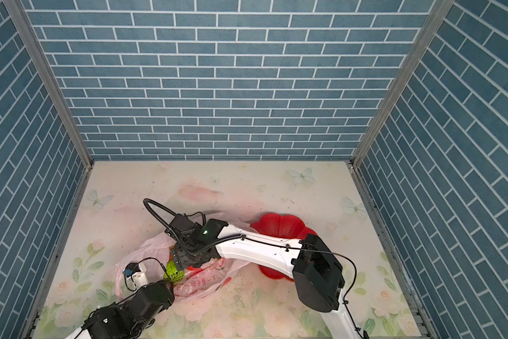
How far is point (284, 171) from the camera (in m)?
1.22
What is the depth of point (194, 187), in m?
1.15
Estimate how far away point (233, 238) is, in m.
0.58
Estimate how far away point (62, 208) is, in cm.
107.0
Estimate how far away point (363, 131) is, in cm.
115.7
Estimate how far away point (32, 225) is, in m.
0.89
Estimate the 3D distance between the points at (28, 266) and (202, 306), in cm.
54.9
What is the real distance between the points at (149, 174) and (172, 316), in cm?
58.8
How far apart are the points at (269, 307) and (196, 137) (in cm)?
69.8
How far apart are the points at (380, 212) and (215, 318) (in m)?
0.77
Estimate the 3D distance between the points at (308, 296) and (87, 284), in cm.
68.8
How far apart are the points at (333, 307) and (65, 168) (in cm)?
102.8
